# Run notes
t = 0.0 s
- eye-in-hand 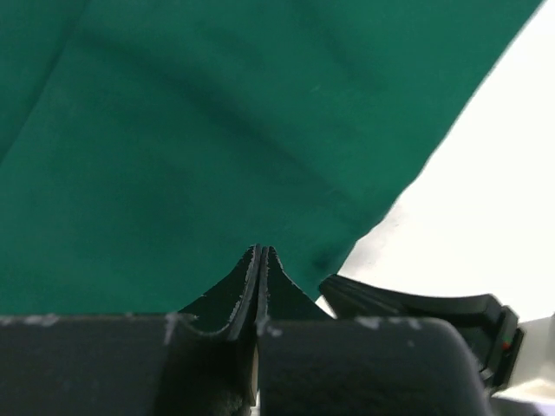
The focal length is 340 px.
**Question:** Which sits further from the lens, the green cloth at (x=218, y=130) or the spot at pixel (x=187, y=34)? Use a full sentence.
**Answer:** For the spot at pixel (x=187, y=34) versus the green cloth at (x=218, y=130), the deeper object is the green cloth at (x=218, y=130).

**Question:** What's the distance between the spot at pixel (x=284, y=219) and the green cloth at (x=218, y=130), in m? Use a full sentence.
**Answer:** The vector from the spot at pixel (x=284, y=219) to the green cloth at (x=218, y=130) has a length of 0.099 m.

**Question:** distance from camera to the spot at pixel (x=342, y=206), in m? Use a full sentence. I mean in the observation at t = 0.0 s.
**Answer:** The picture puts the spot at pixel (x=342, y=206) at a depth of 0.315 m.

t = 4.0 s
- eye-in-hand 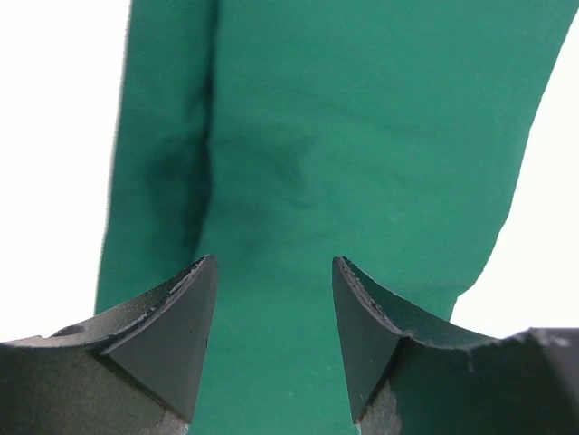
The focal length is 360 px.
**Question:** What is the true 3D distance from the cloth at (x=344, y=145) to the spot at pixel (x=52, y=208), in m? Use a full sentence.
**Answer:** The actual distance between the cloth at (x=344, y=145) and the spot at pixel (x=52, y=208) is close to 0.162 m.

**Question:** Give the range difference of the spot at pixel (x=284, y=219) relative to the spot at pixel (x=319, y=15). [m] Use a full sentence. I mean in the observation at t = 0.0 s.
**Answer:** From the camera, the spot at pixel (x=284, y=219) is more distant than the spot at pixel (x=319, y=15) by 0.065 m.

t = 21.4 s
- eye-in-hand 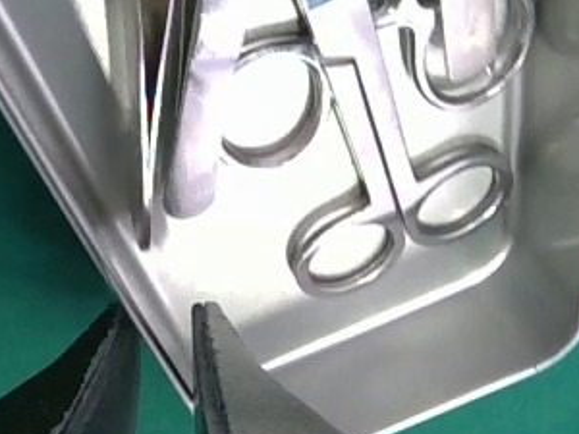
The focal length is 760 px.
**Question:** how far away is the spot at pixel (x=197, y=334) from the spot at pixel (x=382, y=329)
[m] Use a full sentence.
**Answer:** The vector from the spot at pixel (x=382, y=329) to the spot at pixel (x=197, y=334) has a length of 0.087 m.

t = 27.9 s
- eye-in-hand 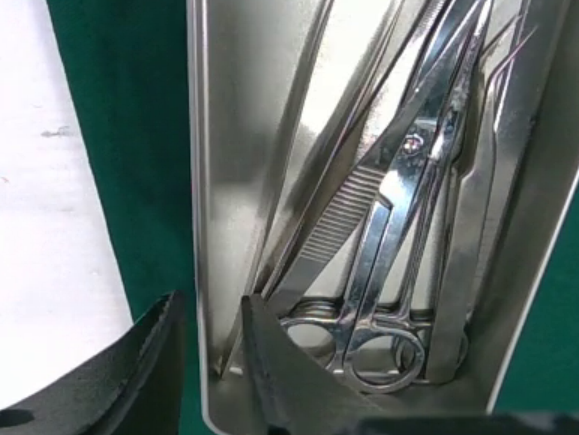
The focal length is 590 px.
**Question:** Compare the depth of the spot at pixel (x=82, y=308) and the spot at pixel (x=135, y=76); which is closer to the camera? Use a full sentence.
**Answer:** Of the spot at pixel (x=82, y=308) and the spot at pixel (x=135, y=76), the lower depth value goes to the spot at pixel (x=135, y=76).

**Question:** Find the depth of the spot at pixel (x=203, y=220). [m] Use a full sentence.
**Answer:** Measured from the camera, the spot at pixel (x=203, y=220) is 0.169 m away.

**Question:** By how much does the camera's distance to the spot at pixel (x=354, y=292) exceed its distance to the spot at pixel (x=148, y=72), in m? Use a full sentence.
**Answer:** Relative to the spot at pixel (x=148, y=72), the spot at pixel (x=354, y=292) is further back by 0.036 m.

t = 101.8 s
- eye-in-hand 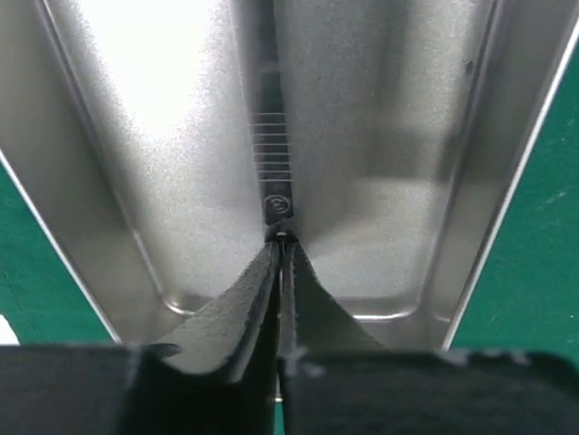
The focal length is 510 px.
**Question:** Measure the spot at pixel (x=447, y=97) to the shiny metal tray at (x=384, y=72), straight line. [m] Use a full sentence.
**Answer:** The actual distance between the spot at pixel (x=447, y=97) and the shiny metal tray at (x=384, y=72) is close to 0.015 m.

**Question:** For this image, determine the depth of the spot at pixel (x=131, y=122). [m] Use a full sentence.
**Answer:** The depth of the spot at pixel (x=131, y=122) is 0.115 m.

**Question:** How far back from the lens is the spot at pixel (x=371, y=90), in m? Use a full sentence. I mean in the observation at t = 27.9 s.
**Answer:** The spot at pixel (x=371, y=90) has a depth from the camera of 0.155 m.

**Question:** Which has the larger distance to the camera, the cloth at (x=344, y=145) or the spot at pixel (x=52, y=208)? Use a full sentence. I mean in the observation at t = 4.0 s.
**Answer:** Out of the cloth at (x=344, y=145) and the spot at pixel (x=52, y=208), the one further from the camera is the cloth at (x=344, y=145).

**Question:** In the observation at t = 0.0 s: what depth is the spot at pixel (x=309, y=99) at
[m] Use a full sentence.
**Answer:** In camera coordinates, the spot at pixel (x=309, y=99) has a depth of 0.257 m.

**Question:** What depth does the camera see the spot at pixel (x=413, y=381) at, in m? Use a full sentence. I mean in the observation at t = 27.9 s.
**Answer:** The camera is separated from the spot at pixel (x=413, y=381) by 0.202 m.

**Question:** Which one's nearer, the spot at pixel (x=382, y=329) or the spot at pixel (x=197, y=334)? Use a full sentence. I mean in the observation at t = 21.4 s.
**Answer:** Between the spot at pixel (x=382, y=329) and the spot at pixel (x=197, y=334), the one closer to the camera is the spot at pixel (x=197, y=334).

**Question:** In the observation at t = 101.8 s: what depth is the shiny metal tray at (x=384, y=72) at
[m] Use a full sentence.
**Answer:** The camera is separated from the shiny metal tray at (x=384, y=72) by 0.102 m.

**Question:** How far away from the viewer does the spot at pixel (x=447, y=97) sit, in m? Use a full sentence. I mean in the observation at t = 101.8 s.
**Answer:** The camera is separated from the spot at pixel (x=447, y=97) by 0.105 m.

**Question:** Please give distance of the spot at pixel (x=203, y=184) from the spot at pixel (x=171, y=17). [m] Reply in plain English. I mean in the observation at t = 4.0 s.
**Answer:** Straight-line distance, the spot at pixel (x=203, y=184) to the spot at pixel (x=171, y=17): 0.079 m.

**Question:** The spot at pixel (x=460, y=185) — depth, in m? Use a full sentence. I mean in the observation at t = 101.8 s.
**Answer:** The spot at pixel (x=460, y=185) lies at roughly 0.124 m from the camera.

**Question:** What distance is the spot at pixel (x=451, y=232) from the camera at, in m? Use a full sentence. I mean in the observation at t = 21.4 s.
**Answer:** As far as I can tell, the spot at pixel (x=451, y=232) is 0.183 m from the camera.

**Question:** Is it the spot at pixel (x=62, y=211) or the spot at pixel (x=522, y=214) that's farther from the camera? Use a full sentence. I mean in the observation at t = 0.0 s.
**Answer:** Measured from the camera, the farther of the spot at pixel (x=62, y=211) and the spot at pixel (x=522, y=214) is the spot at pixel (x=522, y=214).

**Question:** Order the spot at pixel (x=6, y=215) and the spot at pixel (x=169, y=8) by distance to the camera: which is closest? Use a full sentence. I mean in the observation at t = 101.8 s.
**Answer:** Looking at the spot at pixel (x=6, y=215) and the spot at pixel (x=169, y=8), the camera sits closer to the spot at pixel (x=169, y=8).

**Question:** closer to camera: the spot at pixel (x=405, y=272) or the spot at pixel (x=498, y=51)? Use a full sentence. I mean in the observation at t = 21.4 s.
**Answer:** Of the spot at pixel (x=405, y=272) and the spot at pixel (x=498, y=51), the one in front from the camera's view is the spot at pixel (x=498, y=51).

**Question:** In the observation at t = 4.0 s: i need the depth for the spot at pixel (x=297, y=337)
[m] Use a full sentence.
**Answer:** Measured from the camera, the spot at pixel (x=297, y=337) is 0.281 m away.

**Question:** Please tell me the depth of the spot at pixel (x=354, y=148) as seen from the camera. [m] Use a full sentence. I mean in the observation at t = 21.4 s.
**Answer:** Along the camera's viewing axis, the spot at pixel (x=354, y=148) is 0.154 m out.

